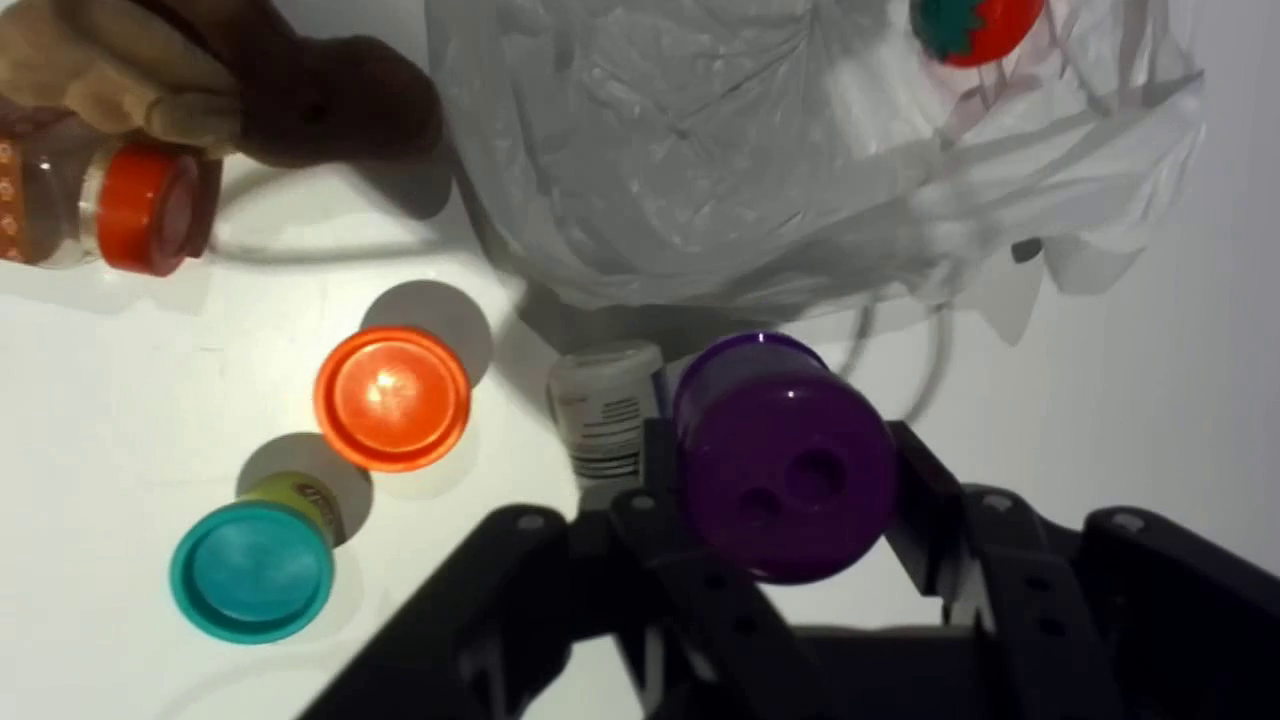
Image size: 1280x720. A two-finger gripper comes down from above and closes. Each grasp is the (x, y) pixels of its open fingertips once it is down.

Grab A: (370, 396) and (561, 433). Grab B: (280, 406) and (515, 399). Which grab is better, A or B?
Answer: B

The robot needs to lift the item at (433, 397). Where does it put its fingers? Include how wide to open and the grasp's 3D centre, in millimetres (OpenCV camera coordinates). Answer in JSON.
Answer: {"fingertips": [[298, 350], [494, 411]], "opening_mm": 73, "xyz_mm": [-91, 7, 273]}

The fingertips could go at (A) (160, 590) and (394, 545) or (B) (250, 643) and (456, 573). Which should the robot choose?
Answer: A

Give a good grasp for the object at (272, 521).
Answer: [[176, 498], [366, 575]]

